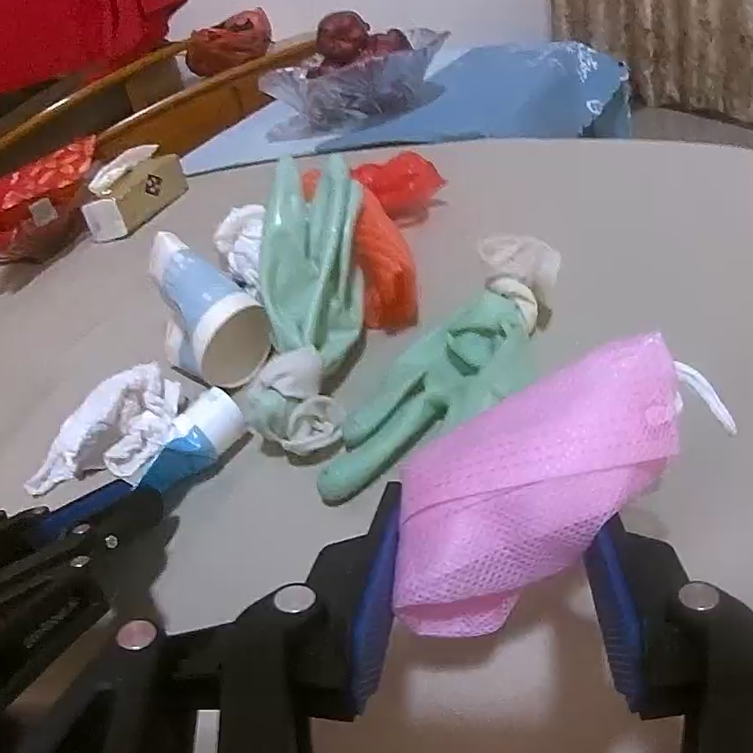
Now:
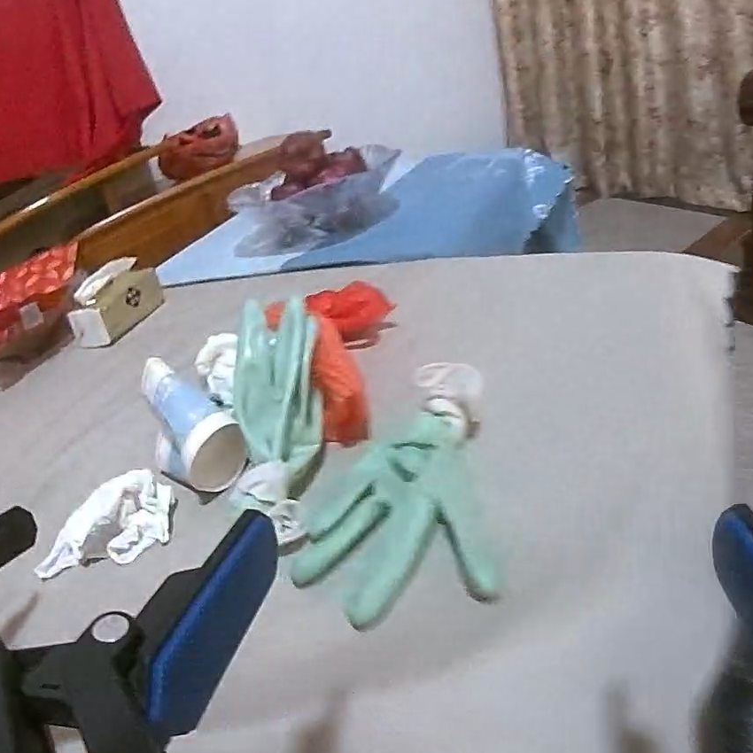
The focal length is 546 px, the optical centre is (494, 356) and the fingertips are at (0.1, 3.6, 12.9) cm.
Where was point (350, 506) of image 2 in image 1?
[396, 405]
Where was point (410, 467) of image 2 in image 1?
[471, 358]
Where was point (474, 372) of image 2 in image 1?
[549, 249]
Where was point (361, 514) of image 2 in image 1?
[410, 414]
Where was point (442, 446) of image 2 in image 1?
[510, 333]
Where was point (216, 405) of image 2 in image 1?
[237, 285]
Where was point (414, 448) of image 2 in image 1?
[475, 335]
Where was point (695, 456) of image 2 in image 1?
out of view
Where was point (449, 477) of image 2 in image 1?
[517, 371]
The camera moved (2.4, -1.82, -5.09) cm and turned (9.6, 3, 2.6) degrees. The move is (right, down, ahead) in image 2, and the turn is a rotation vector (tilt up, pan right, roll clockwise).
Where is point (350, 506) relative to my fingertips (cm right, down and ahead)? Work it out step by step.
In image 1: (396, 405)
Lens distortion: too large to triangulate
Depth by eye ≈ 27.8 cm
Right of the camera ≈ -7.8 cm
Down from the camera ≈ 8.1 cm
Offset = (right, down, depth) - fingertips = (-7.8, 8.1, 27.8) - (0.1, 3.6, 12.9) = (-7.9, 4.5, 14.9) cm
Between the fingers? no
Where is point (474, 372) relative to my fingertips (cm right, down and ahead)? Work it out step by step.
In image 1: (549, 249)
Lens distortion: small
Corrected for the turn = (549, 249) rotated by (-9.6, -3, -2.6) degrees = (517, 340)
Disparity in x = 517 - 474 = 43 px
Pixels from centre = 517 - 494 = 23 px
Depth = (focal length * move right - pixels from centre * move ahead) / disparity = (546 * 2.4 - 23 * (-5.09)) / 43 = (1310.4 - (-117.07)) / 43 = 1427.47 / 43 = 33.2 cm
Right of the camera = (x - centre x) * depth / focal length = (474 - 494) * 33.2 / 546 = -1.2 cm
Down from the camera = (y - centre y) * depth / focal length = (372 - 356) * 33.2 / 546 = 1.0 cm
Offset = (right, down, depth) - fingertips = (-1.2, 1.0, 33.2) - (0.1, 3.6, 12.9) = (-1.3, -2.6, 20.3) cm
Between the fingers? no
